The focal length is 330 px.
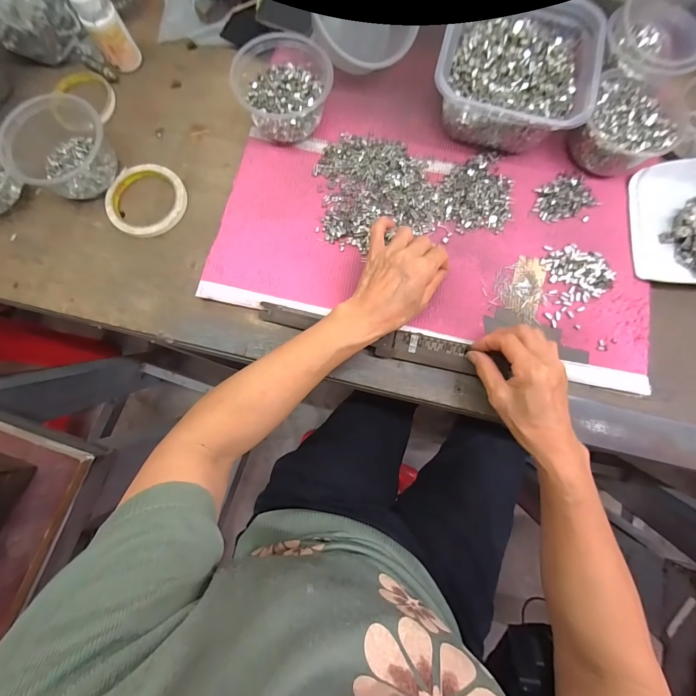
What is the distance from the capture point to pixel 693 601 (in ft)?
1.30

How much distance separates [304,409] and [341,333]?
776mm

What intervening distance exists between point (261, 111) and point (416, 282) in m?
0.29

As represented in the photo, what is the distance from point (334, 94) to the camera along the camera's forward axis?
16.93 inches

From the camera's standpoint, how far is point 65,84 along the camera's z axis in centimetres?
44.9

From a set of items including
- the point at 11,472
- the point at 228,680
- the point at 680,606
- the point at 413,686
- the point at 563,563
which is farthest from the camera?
the point at 680,606

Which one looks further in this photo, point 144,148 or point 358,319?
point 144,148

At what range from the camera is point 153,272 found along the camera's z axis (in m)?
0.41

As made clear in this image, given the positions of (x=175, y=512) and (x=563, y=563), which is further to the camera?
(x=563, y=563)

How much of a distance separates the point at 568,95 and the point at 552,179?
3.37 inches

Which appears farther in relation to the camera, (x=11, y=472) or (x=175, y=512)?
(x=11, y=472)

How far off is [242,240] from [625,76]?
50.2 centimetres

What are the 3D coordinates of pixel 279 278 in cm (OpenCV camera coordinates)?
(-8.3, -8.5, 40.3)

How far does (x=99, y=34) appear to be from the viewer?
41.4 cm

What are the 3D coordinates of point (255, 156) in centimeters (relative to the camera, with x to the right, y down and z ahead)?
(-11.9, -24.6, 42.8)

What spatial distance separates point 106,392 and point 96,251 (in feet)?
1.75

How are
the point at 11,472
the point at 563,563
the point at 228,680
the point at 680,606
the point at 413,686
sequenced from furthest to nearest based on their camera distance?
1. the point at 680,606
2. the point at 11,472
3. the point at 563,563
4. the point at 413,686
5. the point at 228,680

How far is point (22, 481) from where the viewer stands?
1.275 feet

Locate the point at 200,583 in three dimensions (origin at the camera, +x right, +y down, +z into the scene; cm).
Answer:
(-10.1, 16.1, 22.8)

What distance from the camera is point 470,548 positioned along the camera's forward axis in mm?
468

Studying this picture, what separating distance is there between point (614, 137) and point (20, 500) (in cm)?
80.7

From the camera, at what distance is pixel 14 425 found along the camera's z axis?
1.406ft

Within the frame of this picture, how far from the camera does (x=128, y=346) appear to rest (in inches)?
41.35
